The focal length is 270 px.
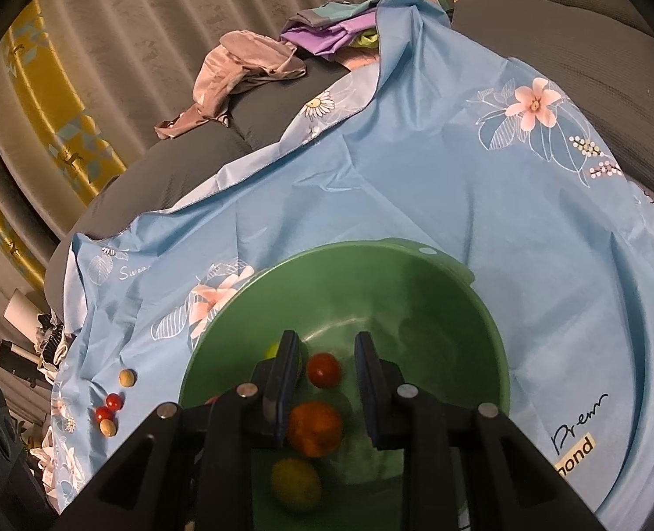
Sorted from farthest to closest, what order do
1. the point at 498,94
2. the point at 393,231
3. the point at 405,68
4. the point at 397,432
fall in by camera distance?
the point at 405,68 → the point at 498,94 → the point at 393,231 → the point at 397,432

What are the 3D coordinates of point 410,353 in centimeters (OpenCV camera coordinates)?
(6.2, 6.6, 18.8)

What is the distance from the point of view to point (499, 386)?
0.09m

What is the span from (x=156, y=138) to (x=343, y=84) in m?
0.74

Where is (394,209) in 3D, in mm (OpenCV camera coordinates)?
(82, -69, 319)

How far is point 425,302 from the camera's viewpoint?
17.0 centimetres

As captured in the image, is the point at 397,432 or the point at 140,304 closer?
the point at 397,432

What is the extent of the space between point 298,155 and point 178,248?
30.5 cm

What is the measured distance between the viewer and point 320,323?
22.7 cm

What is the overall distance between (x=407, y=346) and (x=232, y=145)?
513mm

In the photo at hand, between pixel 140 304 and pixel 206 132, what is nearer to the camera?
pixel 140 304

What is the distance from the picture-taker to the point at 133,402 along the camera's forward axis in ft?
0.88

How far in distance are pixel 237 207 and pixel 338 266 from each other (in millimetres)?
343

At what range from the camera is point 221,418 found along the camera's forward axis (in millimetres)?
61

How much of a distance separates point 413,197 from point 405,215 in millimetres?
38

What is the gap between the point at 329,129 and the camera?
46.4 cm

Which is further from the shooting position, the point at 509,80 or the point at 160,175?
the point at 160,175

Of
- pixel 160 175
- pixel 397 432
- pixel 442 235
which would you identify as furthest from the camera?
pixel 160 175

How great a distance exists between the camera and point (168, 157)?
1.590ft

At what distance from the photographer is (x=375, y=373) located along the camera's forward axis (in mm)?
83

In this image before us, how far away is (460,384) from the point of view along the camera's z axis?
147 mm

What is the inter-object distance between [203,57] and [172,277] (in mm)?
828

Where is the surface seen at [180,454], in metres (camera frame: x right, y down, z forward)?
(-0.041, 0.052, 0.053)
